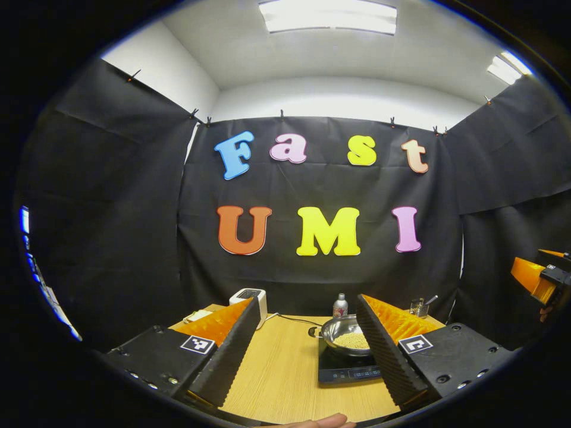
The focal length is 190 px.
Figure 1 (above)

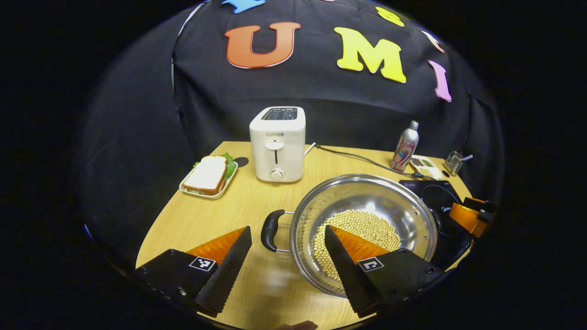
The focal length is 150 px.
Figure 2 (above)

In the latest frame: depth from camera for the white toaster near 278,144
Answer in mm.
270 millimeters
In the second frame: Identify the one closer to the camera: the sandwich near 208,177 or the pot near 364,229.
the pot
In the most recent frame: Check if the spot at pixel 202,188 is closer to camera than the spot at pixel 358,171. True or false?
true
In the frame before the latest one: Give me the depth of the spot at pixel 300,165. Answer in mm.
1067 millimeters
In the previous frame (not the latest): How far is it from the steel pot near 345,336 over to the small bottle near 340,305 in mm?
238 millimeters
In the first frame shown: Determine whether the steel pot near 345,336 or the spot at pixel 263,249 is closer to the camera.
the steel pot near 345,336
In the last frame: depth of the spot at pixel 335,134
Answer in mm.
588 millimeters
